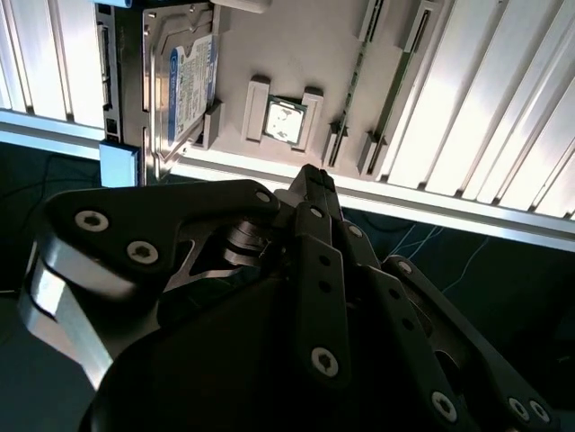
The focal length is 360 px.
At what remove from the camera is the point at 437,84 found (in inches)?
12.18

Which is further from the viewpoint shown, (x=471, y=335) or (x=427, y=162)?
(x=427, y=162)

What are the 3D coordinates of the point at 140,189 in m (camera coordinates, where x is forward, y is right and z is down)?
(0.092, -0.038, -0.006)

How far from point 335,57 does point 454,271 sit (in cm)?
143.0

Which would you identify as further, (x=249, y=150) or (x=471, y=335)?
(x=249, y=150)

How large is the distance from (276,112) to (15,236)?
1675 mm

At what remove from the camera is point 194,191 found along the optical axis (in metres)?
0.102

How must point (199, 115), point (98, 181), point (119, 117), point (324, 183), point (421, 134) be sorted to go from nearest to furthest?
1. point (324, 183)
2. point (119, 117)
3. point (199, 115)
4. point (421, 134)
5. point (98, 181)

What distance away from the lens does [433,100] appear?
0.317 m

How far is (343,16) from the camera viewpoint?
279mm

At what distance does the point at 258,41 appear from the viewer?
293mm

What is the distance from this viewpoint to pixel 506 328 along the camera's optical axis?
5.385 ft

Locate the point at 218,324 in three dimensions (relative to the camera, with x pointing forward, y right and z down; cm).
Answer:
(7.2, -1.4, 2.2)

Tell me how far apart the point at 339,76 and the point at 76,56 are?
236 millimetres

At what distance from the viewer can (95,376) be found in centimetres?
7.3

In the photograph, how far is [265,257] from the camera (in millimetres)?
115

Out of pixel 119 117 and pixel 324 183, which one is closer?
pixel 324 183

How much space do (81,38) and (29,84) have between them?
0.075 m

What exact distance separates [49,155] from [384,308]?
1534 millimetres

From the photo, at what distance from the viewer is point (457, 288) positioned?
153.1 centimetres

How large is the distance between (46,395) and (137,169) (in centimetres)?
165.2

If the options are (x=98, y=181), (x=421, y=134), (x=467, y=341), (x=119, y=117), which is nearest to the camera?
(x=467, y=341)

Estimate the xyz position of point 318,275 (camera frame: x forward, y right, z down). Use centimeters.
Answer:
(8.7, 0.8, 1.5)
